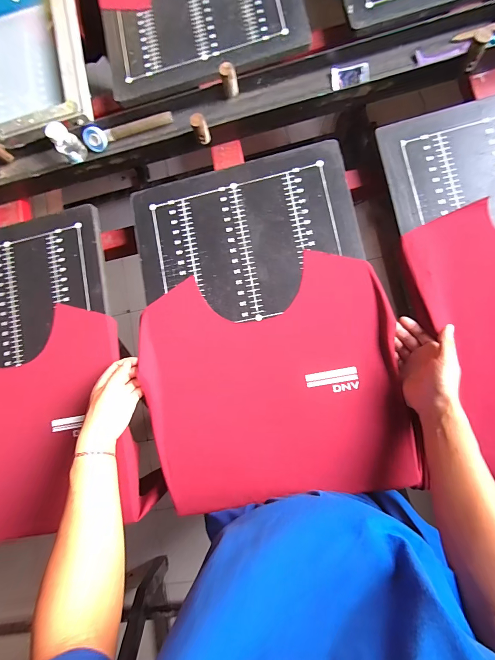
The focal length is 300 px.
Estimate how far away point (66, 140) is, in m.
0.56
